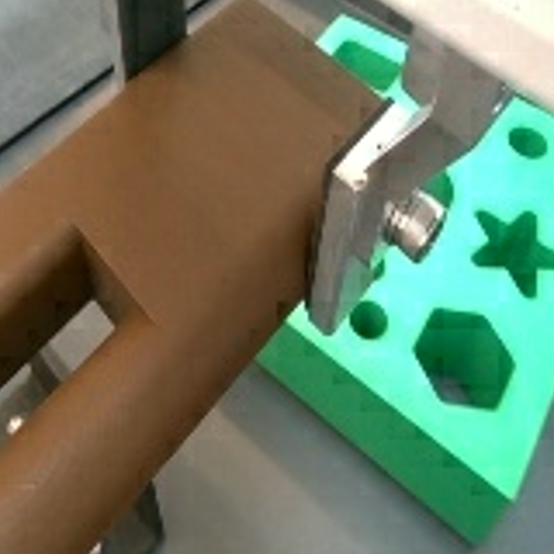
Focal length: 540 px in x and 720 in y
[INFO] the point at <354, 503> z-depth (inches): 12.3
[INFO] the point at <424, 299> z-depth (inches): 12.7
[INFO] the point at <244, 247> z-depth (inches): 4.7
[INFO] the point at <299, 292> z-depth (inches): 5.2
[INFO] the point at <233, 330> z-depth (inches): 4.6
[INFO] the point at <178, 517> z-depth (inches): 11.8
